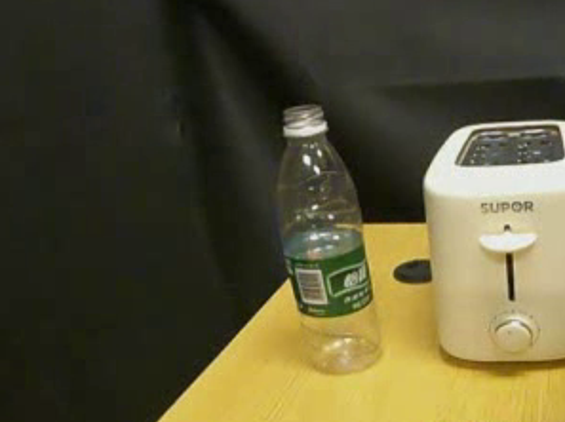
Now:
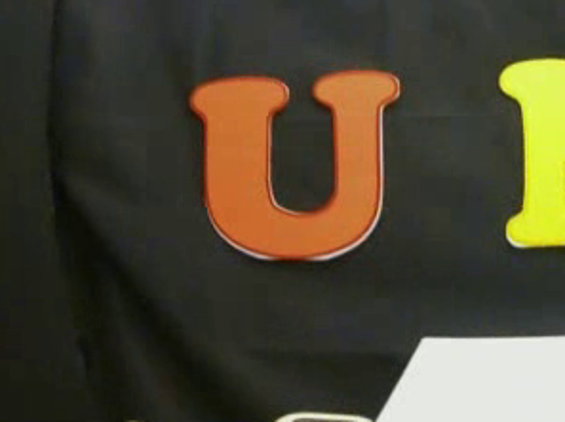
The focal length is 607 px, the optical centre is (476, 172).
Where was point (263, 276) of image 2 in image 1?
[397, 2]
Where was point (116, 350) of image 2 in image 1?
[214, 112]
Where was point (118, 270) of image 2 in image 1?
[225, 21]
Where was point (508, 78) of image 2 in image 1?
out of view
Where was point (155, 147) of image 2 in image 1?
out of view
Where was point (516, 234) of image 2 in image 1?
out of view
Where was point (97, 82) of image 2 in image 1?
out of view
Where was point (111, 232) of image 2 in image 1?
out of view
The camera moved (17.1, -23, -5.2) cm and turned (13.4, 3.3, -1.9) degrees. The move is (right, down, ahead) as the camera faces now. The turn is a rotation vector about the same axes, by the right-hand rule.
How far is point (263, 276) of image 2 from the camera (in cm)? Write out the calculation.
In image 1: (397, 2)
Lens distortion: too large to triangulate
Estimated depth: about 81.1 cm
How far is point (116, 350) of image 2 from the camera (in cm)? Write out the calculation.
In image 1: (214, 112)
Lens distortion: too large to triangulate
Estimated depth: about 80.6 cm
